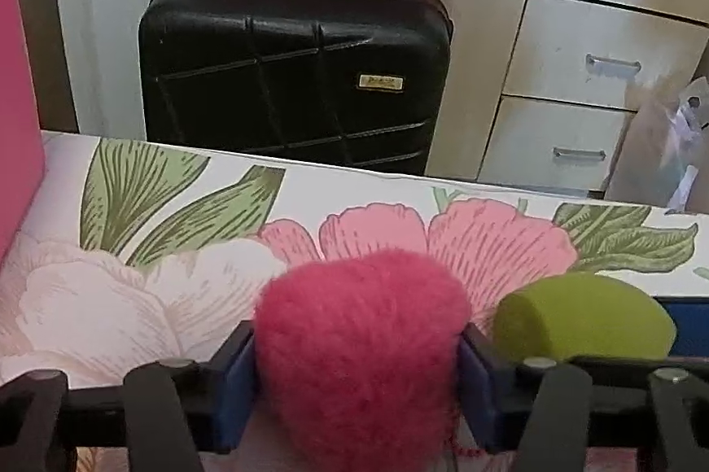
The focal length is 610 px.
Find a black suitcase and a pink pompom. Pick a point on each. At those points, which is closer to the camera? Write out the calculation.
Black suitcase: at (256, 58), depth ≈ 62.9 cm
Pink pompom: at (356, 340), depth ≈ 12.9 cm
Depths: 12.9 < 62.9
Closer to the camera: pink pompom
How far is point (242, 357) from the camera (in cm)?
12.7
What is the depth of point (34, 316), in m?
0.163
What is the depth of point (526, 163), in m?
1.021
